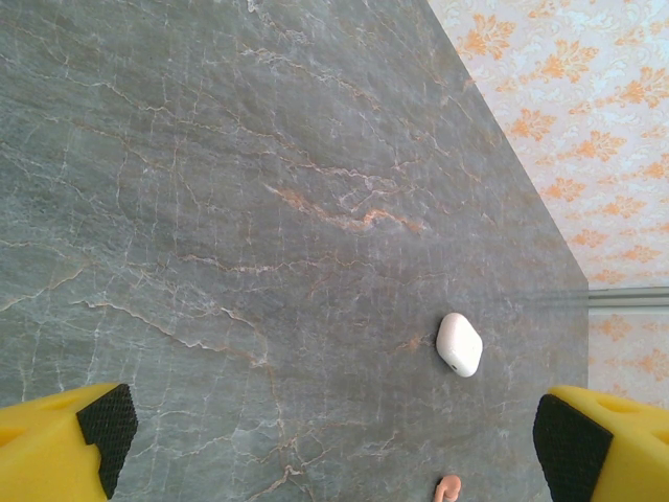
1. Is the white case at (459,343) nearer than 0.7m to the camera or not? True or false?
True.
2. What distance separates the point at (209,276) from the camera (m)? Tell me briefly.
The point at (209,276) sits about 0.215m away.
3. What distance is the point at (443,371) from the camera at (m)? Tell me briefly.
The point at (443,371) sits about 0.374m away.
4. Check whether the point at (351,153) lies at a greater depth than the point at (239,86). True or false?
True.
5. How far away does the point at (563,417) sit from the point where this was shot (m)? Tell me briefly.
About 0.081m from the camera.
